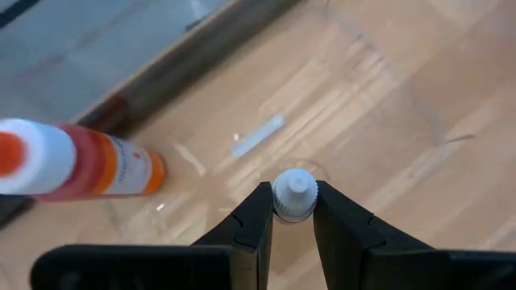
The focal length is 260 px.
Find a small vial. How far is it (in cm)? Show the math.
Position in the image: (294, 194)
Opposite edges: (295, 168), (295, 222)
Size in pixels = 222 - 168 = 54 px
Actual size ~ 2.0 cm
Depth = focal length * actual size / size in pixels = 260 * 2.0 / 54 = 9.6 cm
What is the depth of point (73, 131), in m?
0.11
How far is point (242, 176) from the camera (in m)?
0.19
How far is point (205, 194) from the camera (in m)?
0.19
